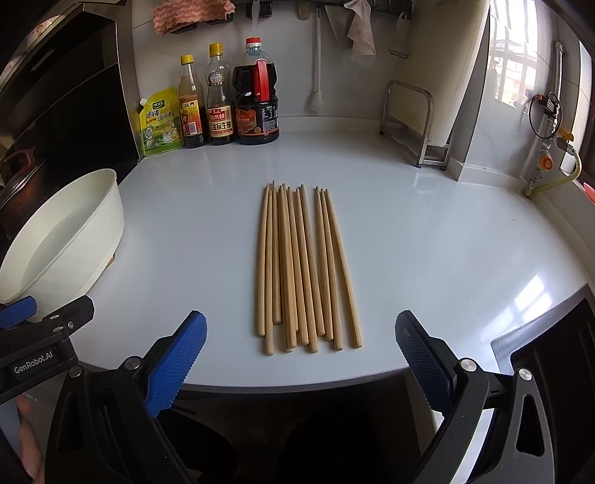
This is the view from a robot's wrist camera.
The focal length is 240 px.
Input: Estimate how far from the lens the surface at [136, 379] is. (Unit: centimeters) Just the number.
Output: 5.5
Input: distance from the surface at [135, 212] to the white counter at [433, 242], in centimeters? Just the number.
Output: 46.0
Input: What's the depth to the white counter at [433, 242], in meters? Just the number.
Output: 0.271
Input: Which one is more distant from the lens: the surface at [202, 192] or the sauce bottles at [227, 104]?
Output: sauce bottles at [227, 104]
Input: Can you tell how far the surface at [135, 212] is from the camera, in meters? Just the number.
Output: 0.328
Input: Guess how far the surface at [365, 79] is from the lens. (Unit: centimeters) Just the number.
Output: 49.0
